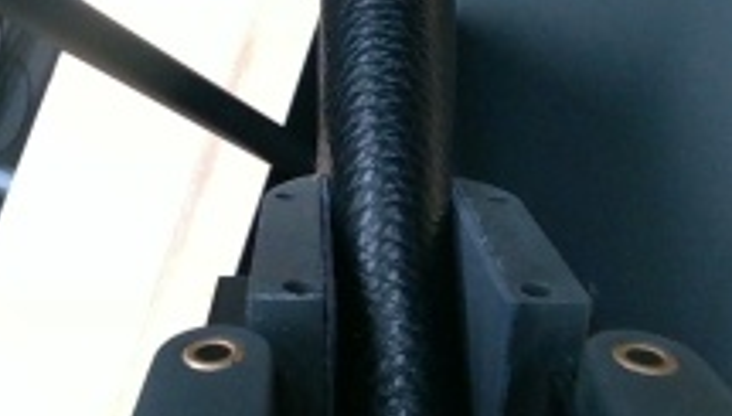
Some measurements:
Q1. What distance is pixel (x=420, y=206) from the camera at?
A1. Around 101 millimeters

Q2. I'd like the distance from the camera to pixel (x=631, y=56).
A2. Around 210 millimeters

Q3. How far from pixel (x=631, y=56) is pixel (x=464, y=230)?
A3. Around 136 millimeters

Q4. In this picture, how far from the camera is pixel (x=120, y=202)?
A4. Around 320 millimeters

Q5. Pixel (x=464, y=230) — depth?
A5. Around 97 millimeters

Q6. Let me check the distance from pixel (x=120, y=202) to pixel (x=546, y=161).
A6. Around 191 millimeters

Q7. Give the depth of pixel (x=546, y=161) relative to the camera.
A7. Around 216 millimeters

